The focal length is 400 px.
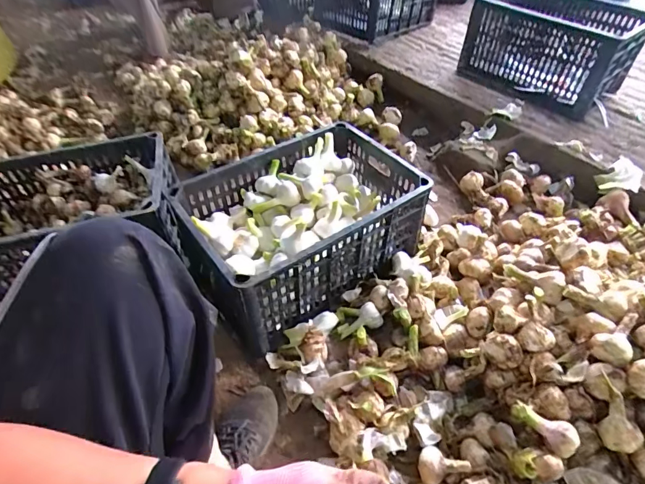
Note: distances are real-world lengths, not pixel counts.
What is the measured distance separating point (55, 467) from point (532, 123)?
1.223 m

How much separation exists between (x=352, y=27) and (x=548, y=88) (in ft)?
2.184

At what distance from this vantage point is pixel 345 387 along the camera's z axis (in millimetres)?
696

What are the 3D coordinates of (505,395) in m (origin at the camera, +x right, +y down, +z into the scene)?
(0.296, 0.248, 0.652)

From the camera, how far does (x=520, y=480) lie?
1.900 ft

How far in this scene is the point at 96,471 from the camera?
0.305 metres

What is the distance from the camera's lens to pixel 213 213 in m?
0.832

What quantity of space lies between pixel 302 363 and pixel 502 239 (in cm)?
55.6

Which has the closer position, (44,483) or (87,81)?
(44,483)

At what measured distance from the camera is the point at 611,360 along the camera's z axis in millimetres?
586

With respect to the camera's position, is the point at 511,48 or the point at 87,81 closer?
the point at 511,48

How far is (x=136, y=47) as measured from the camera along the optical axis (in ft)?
4.553

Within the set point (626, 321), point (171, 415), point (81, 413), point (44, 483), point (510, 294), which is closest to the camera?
point (44, 483)

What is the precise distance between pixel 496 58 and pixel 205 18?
1020 millimetres

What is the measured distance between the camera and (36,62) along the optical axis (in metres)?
1.390

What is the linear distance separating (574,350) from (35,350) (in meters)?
0.713

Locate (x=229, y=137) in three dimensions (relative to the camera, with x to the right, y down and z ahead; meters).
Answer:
(-0.258, -0.288, 1.122)

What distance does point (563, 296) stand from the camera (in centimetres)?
68.0

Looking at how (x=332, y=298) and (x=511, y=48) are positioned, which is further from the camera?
(x=511, y=48)

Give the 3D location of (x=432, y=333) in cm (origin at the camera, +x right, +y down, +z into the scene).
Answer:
(19.8, 16.5, 72.7)

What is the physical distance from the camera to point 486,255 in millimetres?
847

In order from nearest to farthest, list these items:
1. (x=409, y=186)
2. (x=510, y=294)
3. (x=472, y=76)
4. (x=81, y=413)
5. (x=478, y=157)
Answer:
(x=81, y=413) < (x=510, y=294) < (x=409, y=186) < (x=478, y=157) < (x=472, y=76)

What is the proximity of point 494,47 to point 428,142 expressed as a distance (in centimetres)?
35.4
